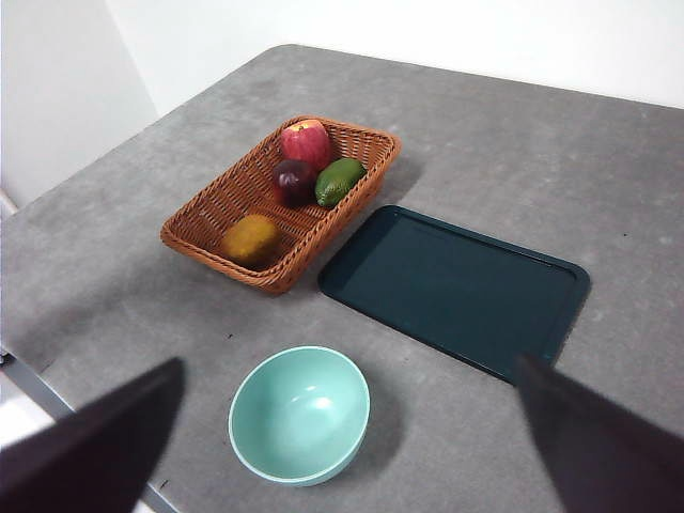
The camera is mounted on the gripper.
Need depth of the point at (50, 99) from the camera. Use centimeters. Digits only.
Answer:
124.6
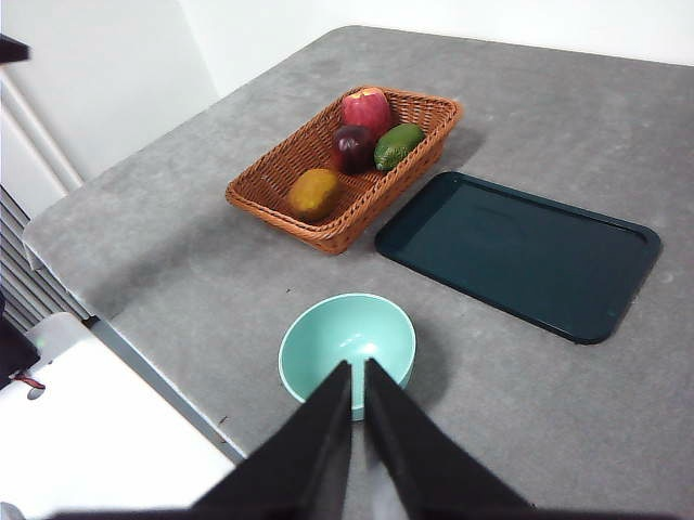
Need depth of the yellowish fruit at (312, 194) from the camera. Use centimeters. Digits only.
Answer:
56.7
